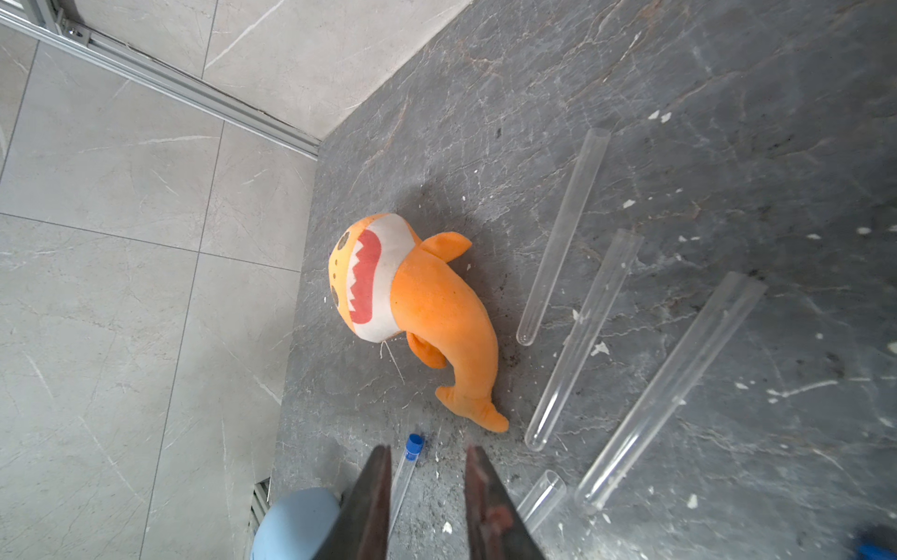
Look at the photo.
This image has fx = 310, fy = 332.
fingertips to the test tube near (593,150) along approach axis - 17 cm
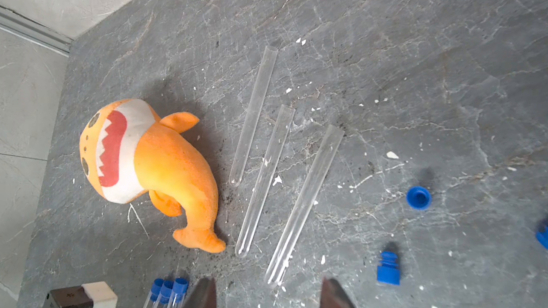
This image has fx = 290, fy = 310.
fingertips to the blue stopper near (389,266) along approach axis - 8 cm
